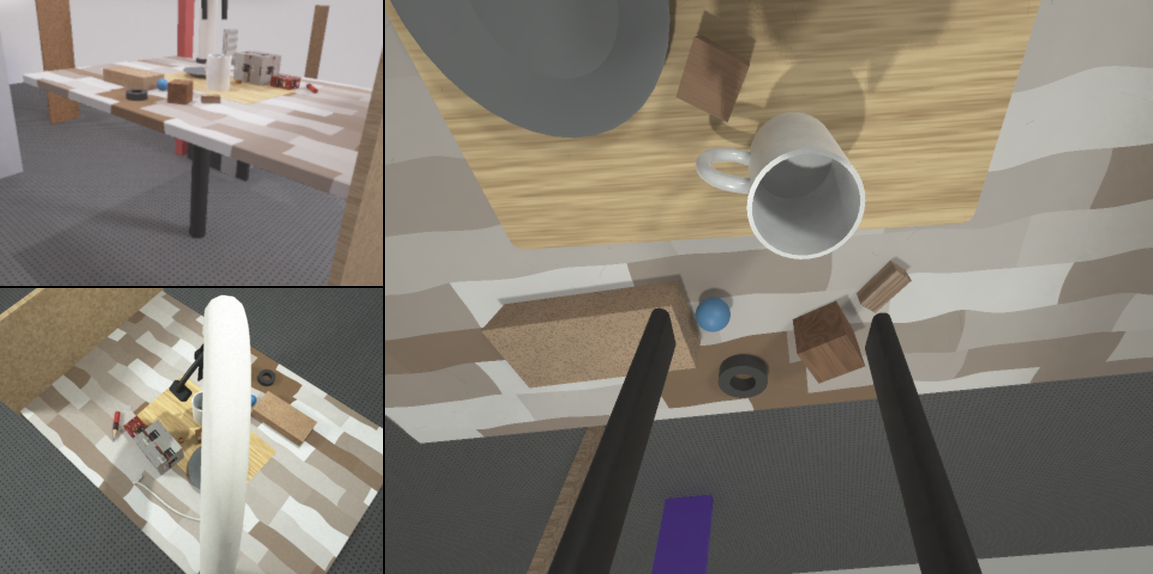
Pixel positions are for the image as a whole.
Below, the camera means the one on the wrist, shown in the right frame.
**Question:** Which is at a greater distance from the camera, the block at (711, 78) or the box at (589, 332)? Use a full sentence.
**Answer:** Depth comparison of the block at (711, 78) and the box at (589, 332): the farther is the box.

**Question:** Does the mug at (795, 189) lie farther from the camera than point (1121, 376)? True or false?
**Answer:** false

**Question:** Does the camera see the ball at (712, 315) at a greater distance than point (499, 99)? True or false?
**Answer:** true

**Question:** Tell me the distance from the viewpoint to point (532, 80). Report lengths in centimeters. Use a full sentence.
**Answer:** The distance from the camera to point (532, 80) comes out to 25.6 centimeters.

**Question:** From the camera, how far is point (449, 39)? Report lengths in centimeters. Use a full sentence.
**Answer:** Point (449, 39) sits 23.5 centimeters from the camera.

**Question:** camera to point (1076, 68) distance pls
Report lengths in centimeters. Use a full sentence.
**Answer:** Point (1076, 68) has a depth from the camera of 26.9 centimeters.

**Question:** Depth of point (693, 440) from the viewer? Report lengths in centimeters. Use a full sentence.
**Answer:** By my estimate, point (693, 440) is 219.8 centimeters from the camera.

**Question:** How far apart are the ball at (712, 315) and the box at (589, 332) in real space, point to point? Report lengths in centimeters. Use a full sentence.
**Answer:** The direct distance between the ball at (712, 315) and the box at (589, 332) works out to 12.2 centimeters.

